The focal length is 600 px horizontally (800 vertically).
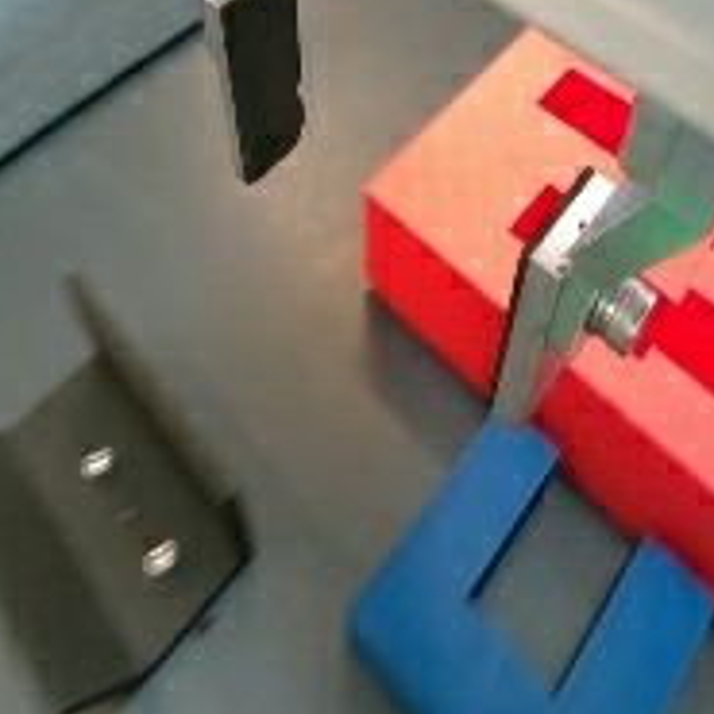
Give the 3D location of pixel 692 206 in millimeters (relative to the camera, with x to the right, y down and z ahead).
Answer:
(49, -16, 88)

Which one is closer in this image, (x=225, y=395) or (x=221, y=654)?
(x=221, y=654)

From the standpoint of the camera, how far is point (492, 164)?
298mm

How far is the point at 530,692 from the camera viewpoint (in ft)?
0.689

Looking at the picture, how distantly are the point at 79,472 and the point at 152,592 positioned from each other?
0.060 meters

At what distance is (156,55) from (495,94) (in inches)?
9.81

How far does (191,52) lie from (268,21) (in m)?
0.309

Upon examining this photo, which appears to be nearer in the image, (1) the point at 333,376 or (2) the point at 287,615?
(2) the point at 287,615

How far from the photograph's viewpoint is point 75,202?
1.201 feet

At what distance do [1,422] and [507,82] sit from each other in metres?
0.293

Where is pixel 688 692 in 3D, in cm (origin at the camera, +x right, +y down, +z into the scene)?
(13.3, 10.1, 23.7)

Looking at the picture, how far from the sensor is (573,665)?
0.725 feet

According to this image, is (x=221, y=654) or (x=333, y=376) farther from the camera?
(x=333, y=376)

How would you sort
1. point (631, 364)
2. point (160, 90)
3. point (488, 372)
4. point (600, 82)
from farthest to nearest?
point (160, 90) > point (600, 82) > point (488, 372) > point (631, 364)

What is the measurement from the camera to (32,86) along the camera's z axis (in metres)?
0.385

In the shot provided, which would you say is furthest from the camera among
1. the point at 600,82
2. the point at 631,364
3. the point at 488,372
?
the point at 600,82

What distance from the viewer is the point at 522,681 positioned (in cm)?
21.2

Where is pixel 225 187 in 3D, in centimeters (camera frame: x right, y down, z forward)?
(-8.1, -7.8, 37.1)

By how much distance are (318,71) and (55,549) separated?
28.9 cm

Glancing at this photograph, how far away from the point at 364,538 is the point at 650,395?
0.414ft

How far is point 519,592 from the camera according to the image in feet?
0.841

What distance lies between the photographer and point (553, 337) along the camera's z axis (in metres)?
0.117

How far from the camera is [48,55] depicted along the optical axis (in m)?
0.390
